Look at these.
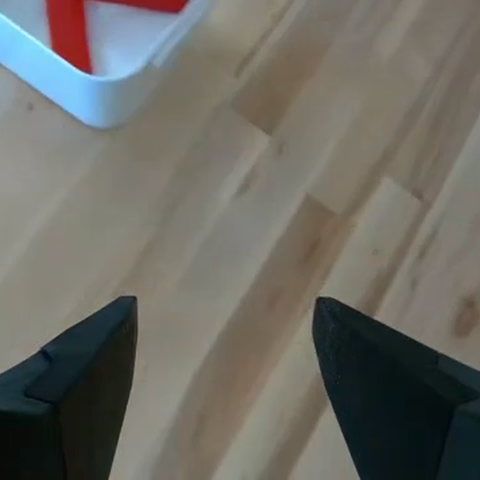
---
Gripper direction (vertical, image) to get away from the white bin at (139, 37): down.
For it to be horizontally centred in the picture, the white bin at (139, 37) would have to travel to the right.
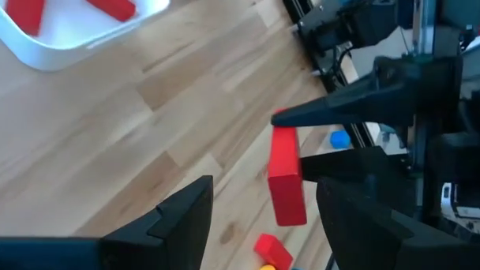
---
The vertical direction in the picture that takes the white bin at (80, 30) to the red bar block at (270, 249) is down.
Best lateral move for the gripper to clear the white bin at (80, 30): right.
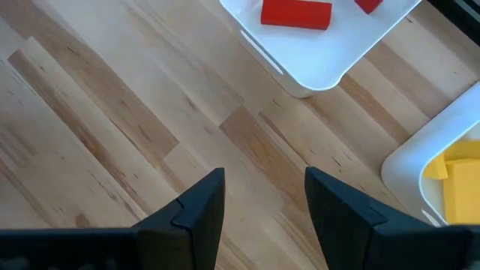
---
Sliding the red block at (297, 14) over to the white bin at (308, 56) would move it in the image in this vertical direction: down.
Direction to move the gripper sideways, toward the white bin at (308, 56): right.
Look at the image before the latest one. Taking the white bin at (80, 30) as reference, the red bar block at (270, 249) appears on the right side in the photo.
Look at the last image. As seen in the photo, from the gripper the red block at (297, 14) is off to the right.
